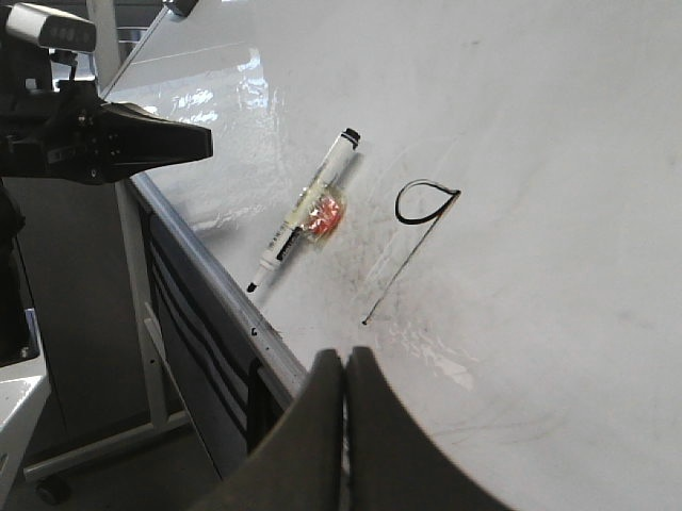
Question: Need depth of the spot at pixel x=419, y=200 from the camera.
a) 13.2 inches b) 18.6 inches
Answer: a) 13.2 inches

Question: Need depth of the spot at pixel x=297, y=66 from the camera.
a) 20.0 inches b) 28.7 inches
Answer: a) 20.0 inches

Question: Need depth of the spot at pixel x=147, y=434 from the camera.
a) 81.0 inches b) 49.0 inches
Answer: b) 49.0 inches

